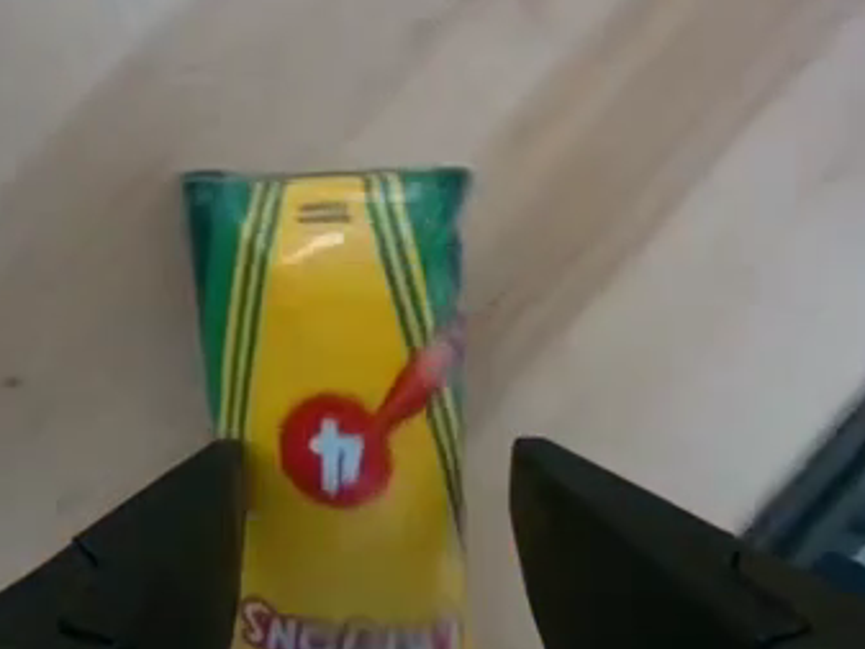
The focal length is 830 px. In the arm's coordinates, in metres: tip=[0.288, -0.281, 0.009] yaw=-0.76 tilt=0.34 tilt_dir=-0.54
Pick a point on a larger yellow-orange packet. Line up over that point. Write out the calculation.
Larger yellow-orange packet: at (322, 247)
Spot straight below the gripper: (387, 468)
Error right in the image ≈ -0.010 m
Error up in the image ≈ 0.029 m
Image right, in the arm's axes = (cos(yaw), sin(yaw)) = (cos(-0.76), sin(-0.76)) = (0.725, -0.689)
Image up, in the arm's axes = (-sin(yaw), cos(yaw)) = (0.689, 0.725)
Move = error right * image right + error up * image up = -0.010 * (0.725, -0.689) + 0.029 * (0.689, 0.725) = (0.013, 0.028) m
Target = tip + move = (0.288, -0.281) + (0.013, 0.028) = (0.301, -0.253) m
Distance to move = sqrt(0.013^2 + 0.028^2) = 0.031 m
Already lined up (within 0.02 m)? 0.031 >= 0.02, so no
